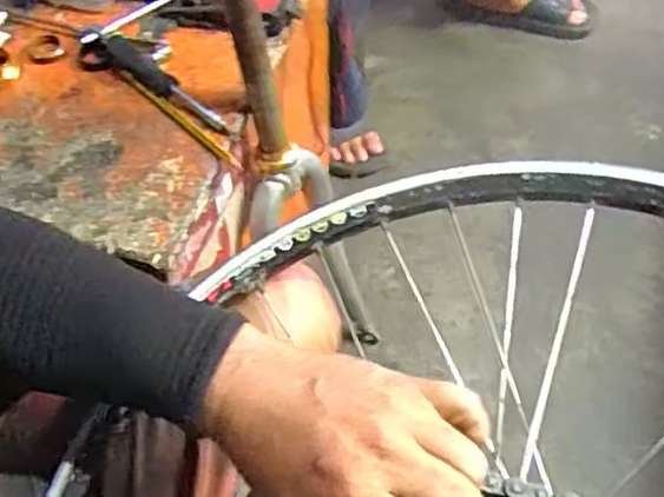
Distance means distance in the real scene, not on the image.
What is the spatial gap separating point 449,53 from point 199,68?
0.794 m

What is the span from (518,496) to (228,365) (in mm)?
159

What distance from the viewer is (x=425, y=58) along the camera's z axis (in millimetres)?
1449

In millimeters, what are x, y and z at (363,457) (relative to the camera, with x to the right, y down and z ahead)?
(14, 94, 353)

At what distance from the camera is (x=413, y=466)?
356 mm

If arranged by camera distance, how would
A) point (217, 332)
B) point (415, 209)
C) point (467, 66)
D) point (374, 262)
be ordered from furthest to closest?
point (467, 66) > point (374, 262) > point (415, 209) > point (217, 332)

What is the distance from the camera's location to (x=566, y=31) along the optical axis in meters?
1.474

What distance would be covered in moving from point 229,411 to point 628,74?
1.298 m

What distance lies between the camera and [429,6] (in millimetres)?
1486

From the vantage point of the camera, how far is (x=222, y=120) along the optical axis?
72.3 cm

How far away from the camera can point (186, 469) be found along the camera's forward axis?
500mm

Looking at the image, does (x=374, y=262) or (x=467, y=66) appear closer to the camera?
(x=374, y=262)

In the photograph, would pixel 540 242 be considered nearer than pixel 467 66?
Yes

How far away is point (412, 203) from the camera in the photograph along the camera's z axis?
0.527 m

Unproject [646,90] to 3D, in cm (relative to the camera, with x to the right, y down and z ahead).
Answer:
(58.5, -29.5, 146.6)

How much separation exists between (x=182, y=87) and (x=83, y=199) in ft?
0.467

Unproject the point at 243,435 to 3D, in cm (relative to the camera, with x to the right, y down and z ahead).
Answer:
(-4.3, 9.2, 38.6)

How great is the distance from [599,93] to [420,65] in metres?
0.341

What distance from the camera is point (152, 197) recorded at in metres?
0.677

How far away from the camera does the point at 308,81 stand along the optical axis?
0.942 metres

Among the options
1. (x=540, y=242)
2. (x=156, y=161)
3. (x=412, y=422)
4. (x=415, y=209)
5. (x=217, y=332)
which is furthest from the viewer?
(x=540, y=242)

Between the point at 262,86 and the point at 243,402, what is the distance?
1.272 ft

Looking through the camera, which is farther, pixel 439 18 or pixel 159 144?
pixel 439 18
